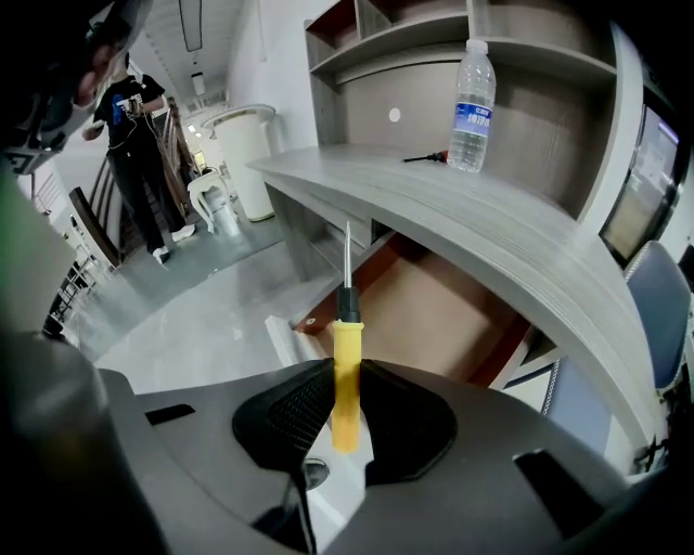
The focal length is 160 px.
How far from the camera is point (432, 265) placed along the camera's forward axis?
0.223 meters

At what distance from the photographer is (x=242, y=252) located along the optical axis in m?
0.813

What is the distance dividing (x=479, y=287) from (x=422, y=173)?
16.5cm

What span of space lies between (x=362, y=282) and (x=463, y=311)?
0.450 feet

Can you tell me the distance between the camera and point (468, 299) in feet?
0.606

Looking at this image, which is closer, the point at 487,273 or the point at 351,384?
the point at 487,273

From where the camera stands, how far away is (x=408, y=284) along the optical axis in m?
0.221

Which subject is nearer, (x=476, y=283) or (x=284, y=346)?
(x=284, y=346)

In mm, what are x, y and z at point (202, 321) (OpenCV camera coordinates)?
(-725, 210, 641)

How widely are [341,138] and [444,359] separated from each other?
848 mm

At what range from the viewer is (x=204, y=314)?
652 millimetres

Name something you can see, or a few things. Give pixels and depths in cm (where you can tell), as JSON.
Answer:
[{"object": "bottle", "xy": [472, 91]}, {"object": "drawer", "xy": [435, 314], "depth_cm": 19.1}, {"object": "screwdriver", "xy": [344, 351], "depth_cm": 10.3}, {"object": "person", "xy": [136, 140]}]

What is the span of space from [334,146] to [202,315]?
95.5 centimetres

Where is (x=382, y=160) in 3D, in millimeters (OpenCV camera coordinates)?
(54, -188, 224)

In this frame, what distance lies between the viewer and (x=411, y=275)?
0.741 ft

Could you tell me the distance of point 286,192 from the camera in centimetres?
38.8

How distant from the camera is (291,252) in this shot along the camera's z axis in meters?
0.784

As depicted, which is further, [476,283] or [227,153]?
[227,153]
